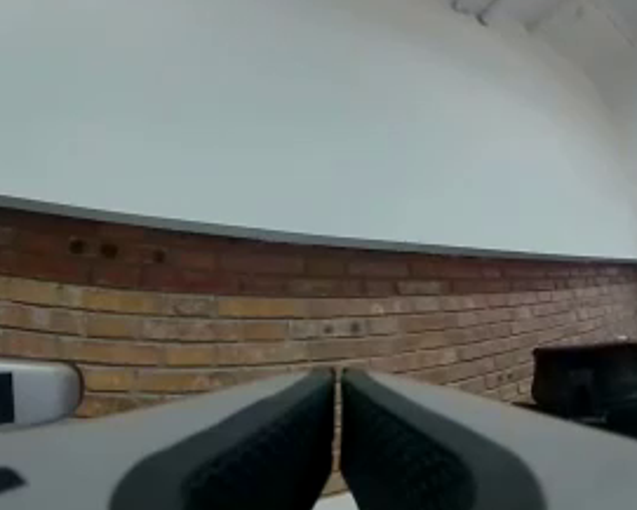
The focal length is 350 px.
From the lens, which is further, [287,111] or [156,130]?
[287,111]

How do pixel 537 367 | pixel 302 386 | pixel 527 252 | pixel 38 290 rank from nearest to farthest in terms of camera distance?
pixel 302 386, pixel 38 290, pixel 537 367, pixel 527 252

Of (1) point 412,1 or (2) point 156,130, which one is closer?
(2) point 156,130

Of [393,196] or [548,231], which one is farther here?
[548,231]

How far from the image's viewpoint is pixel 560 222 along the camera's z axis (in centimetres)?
147.4

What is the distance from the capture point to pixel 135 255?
81.5 centimetres

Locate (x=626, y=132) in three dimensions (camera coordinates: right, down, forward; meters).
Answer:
(2.599, -0.945, 2.280)

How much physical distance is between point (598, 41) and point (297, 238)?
3141 mm

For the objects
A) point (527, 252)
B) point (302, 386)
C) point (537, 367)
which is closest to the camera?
point (302, 386)

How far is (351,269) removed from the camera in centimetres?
107.0

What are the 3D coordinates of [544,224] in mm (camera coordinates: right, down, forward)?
(987, -111, 1392)

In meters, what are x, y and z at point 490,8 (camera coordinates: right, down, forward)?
(0.975, -1.373, 1.581)

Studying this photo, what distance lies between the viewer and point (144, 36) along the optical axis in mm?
790

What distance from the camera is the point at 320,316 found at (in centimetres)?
99.4

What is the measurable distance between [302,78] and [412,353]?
3.017ft

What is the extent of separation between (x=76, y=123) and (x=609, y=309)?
2684 millimetres

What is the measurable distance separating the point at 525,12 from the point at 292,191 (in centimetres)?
236.2

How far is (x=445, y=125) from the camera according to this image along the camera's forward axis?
123.4 cm

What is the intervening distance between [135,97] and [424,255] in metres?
1.006

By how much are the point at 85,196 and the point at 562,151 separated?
2.170m

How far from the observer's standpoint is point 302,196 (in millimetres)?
895

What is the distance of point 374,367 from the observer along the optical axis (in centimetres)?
103.2

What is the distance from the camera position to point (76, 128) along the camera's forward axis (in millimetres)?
681
